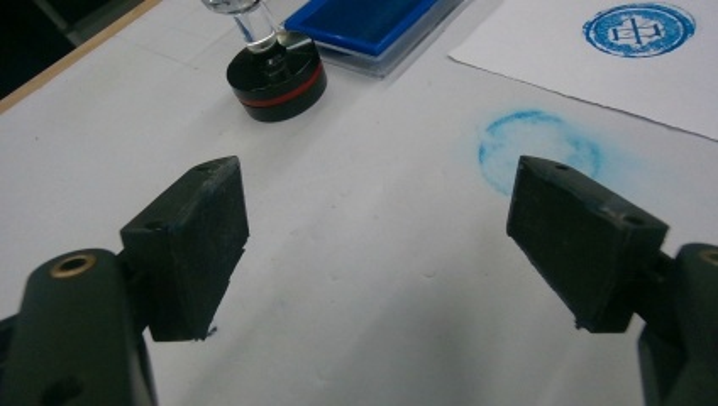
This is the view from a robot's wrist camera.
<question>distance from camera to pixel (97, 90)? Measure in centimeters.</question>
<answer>29.1 centimeters</answer>
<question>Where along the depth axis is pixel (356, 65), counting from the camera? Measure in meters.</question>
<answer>0.211 meters</answer>
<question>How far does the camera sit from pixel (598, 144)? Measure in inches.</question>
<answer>5.8 inches</answer>
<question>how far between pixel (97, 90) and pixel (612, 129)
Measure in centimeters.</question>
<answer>34.9 centimeters</answer>
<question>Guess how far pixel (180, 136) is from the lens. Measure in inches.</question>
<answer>8.8 inches</answer>
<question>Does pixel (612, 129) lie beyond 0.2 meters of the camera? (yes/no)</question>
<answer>no</answer>
